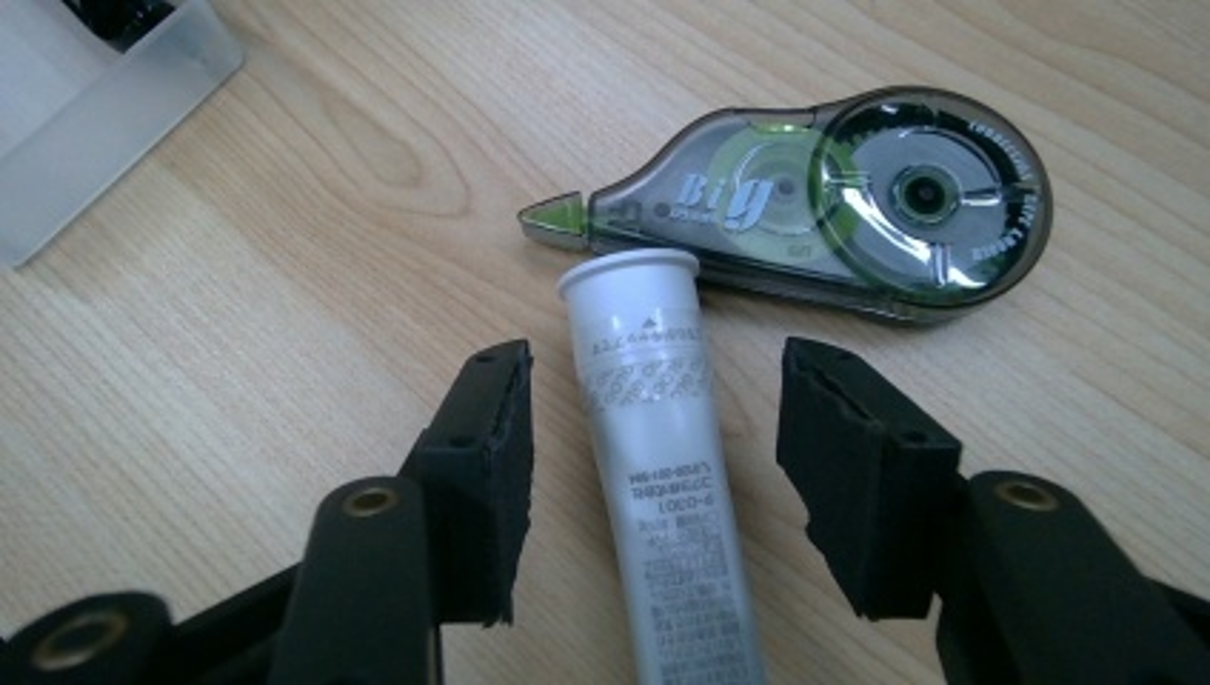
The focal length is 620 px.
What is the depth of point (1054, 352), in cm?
12.9
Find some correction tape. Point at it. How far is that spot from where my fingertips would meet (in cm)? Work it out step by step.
Where the fingertips would meet: pixel (653, 378), depth ≈ 11.2 cm
Correction tape: pixel (860, 204), depth ≈ 12.1 cm
Ahead = object depth - fingertip depth = 12.1 - 11.2 = 0.9 cm
Right of the fingertips ≈ 4.1 cm
Down from the fingertips ≈ -3.4 cm
Straight-line distance = √(ahead² + right² + down²) = √(0.9² + 4.1² + (-3.4)²) = 5.4 cm
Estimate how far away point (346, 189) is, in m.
0.138
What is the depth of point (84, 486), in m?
0.122
